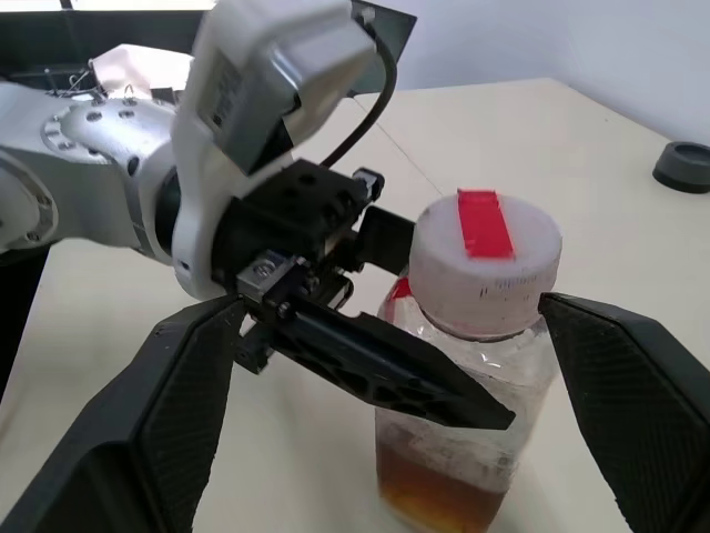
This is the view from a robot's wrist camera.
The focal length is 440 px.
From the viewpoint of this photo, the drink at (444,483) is 170 millimeters away.
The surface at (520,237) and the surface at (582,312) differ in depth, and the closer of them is the surface at (582,312).
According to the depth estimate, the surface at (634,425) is 69 millimeters from the camera.
